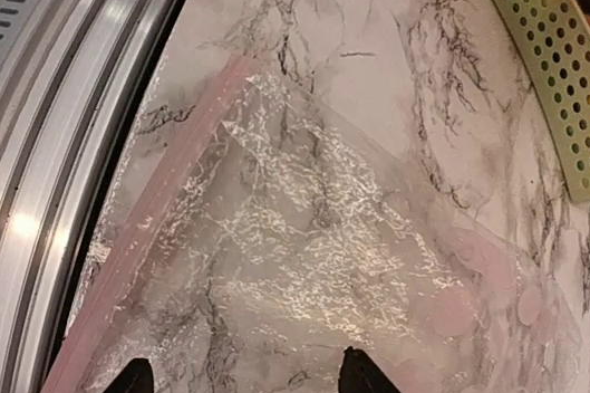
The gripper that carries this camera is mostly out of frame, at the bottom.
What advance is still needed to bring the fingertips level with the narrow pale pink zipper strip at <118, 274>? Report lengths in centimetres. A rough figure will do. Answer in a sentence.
In the pointing direction, the distance still to close between the jaws and the narrow pale pink zipper strip at <118, 274> is 9 centimetres.

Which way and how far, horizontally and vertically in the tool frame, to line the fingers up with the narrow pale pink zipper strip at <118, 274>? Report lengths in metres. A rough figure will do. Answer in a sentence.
To center the narrow pale pink zipper strip at <118, 274> on the tool axis, the gripper moves 0.06 metres left and 0.04 metres down.

